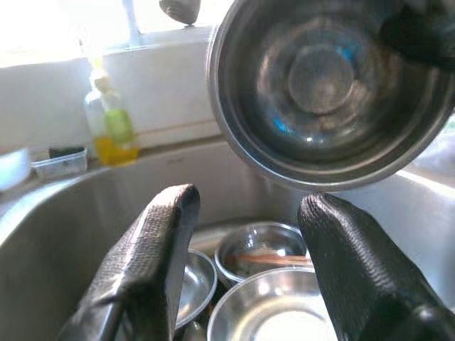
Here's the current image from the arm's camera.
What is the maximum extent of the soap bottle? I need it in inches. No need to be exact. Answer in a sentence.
It comes to about 7 in.
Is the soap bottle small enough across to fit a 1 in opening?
No
